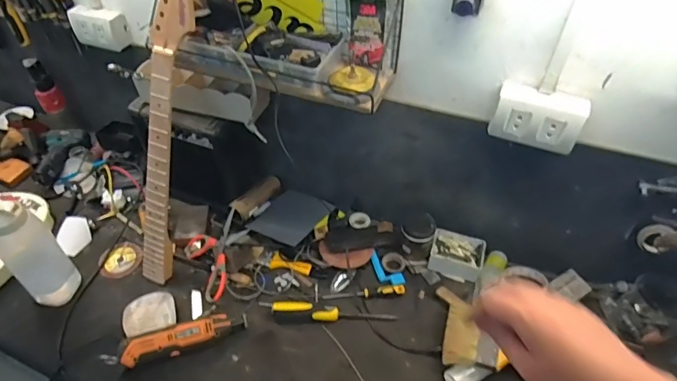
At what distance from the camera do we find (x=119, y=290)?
3.079 feet

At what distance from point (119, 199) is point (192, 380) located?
50.7 centimetres

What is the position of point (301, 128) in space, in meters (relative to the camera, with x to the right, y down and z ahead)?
(-0.081, -0.132, 0.955)

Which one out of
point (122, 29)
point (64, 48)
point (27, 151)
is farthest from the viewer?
point (27, 151)

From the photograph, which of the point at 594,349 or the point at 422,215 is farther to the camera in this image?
the point at 422,215

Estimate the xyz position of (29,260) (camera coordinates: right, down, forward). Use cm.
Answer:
(-60.5, 13.8, 83.1)

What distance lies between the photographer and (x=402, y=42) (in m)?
0.75

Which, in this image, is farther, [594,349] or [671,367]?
[671,367]

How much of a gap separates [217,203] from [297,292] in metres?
0.29

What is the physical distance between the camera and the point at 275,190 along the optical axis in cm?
107.0

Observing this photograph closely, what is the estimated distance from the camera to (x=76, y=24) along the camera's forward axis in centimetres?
96.9

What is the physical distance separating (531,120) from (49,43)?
1.13 metres

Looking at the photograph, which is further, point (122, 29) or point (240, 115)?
point (122, 29)

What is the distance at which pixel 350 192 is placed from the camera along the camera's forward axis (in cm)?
102.3

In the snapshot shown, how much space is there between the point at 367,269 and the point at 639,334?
502 mm

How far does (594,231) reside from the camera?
85.5 centimetres

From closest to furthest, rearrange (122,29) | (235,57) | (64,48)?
(235,57)
(122,29)
(64,48)

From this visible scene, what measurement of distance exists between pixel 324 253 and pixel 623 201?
0.55 meters

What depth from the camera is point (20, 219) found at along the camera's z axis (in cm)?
77.0

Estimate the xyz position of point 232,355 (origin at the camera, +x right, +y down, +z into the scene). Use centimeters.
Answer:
(-20.0, 30.9, 82.7)

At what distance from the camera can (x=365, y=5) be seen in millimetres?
710

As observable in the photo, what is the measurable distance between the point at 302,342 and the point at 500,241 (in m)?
0.46

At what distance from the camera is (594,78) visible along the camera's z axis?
676 mm
